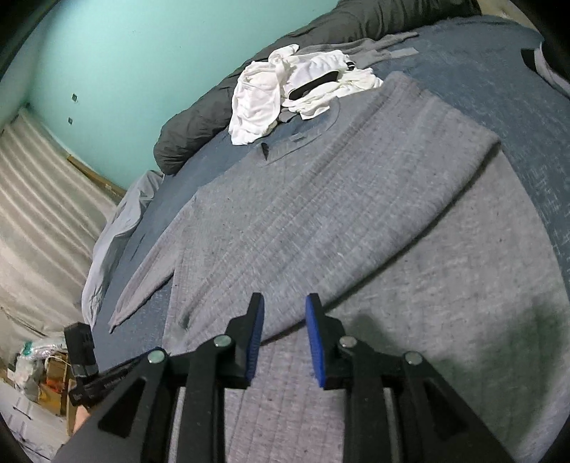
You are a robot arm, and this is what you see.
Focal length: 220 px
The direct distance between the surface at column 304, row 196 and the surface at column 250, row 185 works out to 12.7 centimeters.
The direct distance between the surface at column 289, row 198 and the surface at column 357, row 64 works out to 48.9 centimeters.
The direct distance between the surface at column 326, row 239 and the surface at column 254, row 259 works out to 8.7 centimeters.
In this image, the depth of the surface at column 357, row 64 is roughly 41.0 centimeters.
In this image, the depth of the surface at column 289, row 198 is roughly 24.7 centimeters.
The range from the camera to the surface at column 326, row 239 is 18.9 centimeters.
